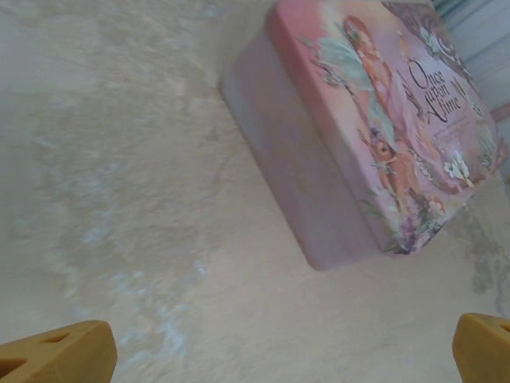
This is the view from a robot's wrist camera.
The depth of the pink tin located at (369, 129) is 21.4cm.
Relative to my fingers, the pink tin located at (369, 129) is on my right.
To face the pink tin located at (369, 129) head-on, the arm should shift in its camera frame up.
